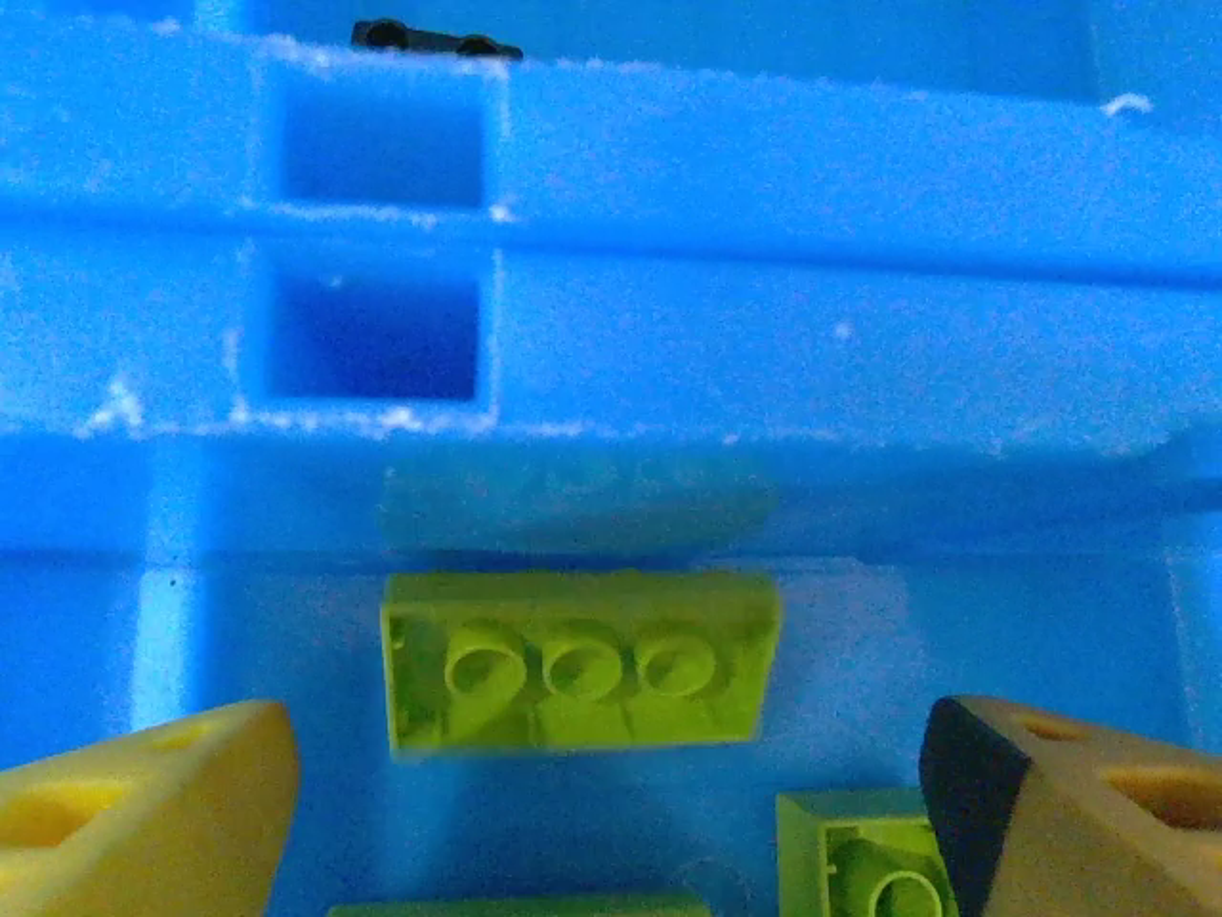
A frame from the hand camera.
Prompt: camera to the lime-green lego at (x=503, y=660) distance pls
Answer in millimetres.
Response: 123 mm, roughly.

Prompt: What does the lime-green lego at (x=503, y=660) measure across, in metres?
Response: I'd put it at 0.029 m.

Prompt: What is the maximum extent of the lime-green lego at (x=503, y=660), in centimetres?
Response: Maybe 6.6 cm.

